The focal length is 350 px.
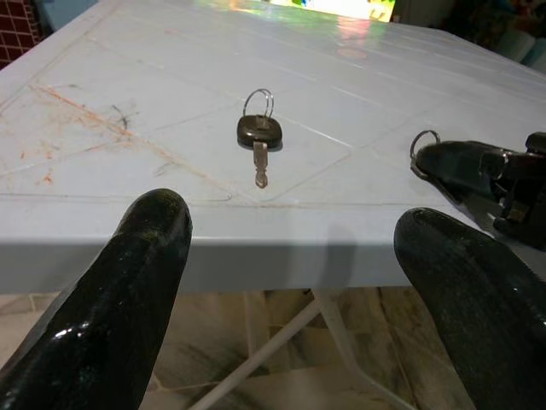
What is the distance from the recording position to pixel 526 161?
18.5 centimetres

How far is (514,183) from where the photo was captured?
0.634ft

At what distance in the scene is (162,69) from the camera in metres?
0.368

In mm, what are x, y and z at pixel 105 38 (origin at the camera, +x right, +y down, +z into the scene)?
(-209, -207, 427)

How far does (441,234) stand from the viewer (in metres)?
0.085

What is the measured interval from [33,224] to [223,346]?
817 millimetres

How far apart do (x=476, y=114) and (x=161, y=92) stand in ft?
1.172

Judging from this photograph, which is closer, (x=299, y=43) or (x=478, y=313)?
(x=478, y=313)

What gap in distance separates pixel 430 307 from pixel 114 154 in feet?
0.722

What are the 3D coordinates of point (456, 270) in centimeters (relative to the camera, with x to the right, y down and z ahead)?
(4.0, 1.4, 7.7)

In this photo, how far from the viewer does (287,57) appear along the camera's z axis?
470 millimetres

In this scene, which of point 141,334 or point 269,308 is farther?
point 269,308

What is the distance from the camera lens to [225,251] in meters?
0.187

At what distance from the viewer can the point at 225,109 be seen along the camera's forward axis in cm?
31.3

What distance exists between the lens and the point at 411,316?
42.15 inches

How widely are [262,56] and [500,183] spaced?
0.346m

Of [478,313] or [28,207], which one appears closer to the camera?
[478,313]

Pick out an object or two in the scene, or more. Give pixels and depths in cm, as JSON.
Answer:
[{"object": "black key", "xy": [258, 137], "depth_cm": 26.1}]
